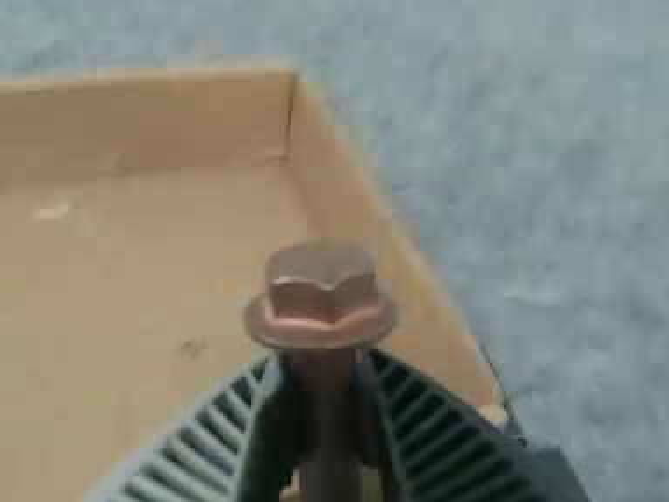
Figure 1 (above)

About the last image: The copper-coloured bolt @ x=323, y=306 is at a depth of 4 inches.
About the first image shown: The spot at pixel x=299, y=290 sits 4 inches from the camera.
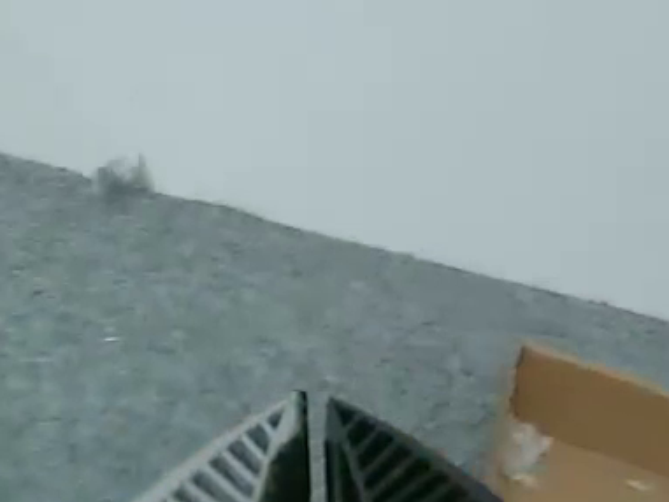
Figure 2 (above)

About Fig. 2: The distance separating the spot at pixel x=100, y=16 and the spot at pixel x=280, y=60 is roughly 4 inches.
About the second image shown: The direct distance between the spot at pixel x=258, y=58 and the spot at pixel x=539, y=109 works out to 6 inches.
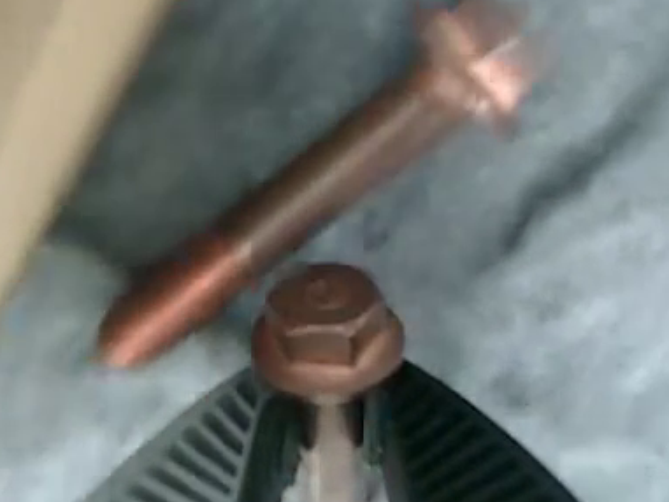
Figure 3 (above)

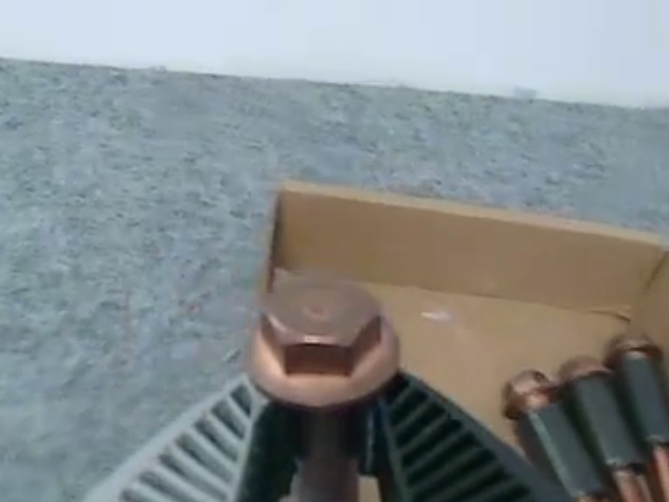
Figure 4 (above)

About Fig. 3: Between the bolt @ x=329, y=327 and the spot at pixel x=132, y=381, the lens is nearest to the bolt @ x=329, y=327.
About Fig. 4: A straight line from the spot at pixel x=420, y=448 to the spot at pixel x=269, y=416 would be 1 inch long.
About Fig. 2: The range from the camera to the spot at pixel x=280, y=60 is 18 inches.
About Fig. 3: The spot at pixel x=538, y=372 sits 6 inches from the camera.
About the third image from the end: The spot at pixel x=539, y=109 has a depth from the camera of 17 inches.
